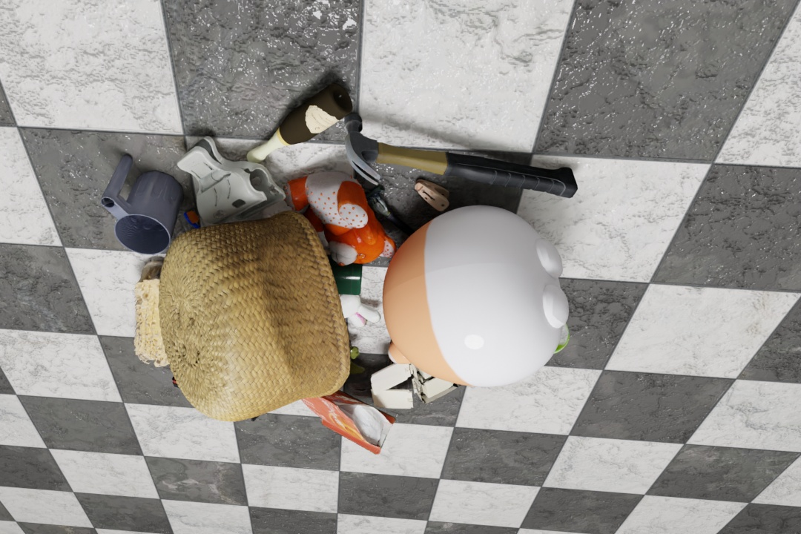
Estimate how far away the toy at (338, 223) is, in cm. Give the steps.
Edges: (312, 173), (365, 264)
Real span across the line of sight ≈ 15.9 cm
Apparent span = sqrt((365 - 312)^2 + (264 - 173)^2) = 105 px
Focal length ≈ 680 px
Depth = focal length * real span / apparent span = 680 * 15.9 / 105 = 103.0 cm
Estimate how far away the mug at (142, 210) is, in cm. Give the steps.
Edges: (164, 172), (126, 248)
Real span across the line of sight ≈ 12.7 cm
Apparent span = sqrt((164 - 126)^2 + (248 - 172)^2) = 85 px
Depth = focal length * real span / apparent span = 680 * 12.7 / 85 = 101.6 cm
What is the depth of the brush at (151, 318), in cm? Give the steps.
Edges: (151, 257), (157, 367)
Real span across the line of sight ≈ 20.4 cm
Apparent span = sqrt((157 - 151)^2 + (367 - 257)^2) = 110 px
Depth = focal length * real span / apparent span = 680 * 20.4 / 110 = 126.1 cm
